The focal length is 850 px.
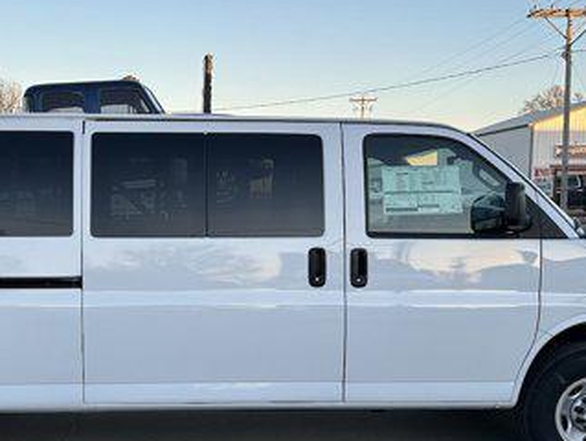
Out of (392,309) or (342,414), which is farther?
(342,414)

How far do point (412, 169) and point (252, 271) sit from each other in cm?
115

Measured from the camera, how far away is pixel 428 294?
16.8ft

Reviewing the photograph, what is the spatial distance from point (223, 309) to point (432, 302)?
1.24 m

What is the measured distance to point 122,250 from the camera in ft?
15.9

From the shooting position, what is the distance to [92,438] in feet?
19.2

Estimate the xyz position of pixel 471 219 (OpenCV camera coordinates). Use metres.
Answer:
(1.05, 0.00, 5.22)

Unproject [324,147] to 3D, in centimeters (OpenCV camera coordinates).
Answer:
(18, -43, 517)

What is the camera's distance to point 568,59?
41942 mm

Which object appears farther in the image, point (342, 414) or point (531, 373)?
point (342, 414)

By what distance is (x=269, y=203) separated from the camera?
5.04 meters

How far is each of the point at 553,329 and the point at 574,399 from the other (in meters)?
0.45

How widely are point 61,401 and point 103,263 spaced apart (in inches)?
34.0

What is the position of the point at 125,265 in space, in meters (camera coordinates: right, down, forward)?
(-0.96, 0.26, 4.84)

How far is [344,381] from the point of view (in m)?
5.10

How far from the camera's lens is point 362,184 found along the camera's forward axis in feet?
16.9

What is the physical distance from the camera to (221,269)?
4.92 m

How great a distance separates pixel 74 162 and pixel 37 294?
0.80 meters

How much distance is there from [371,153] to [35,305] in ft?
7.15

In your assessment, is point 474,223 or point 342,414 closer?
point 474,223

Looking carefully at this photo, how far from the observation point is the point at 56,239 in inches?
188
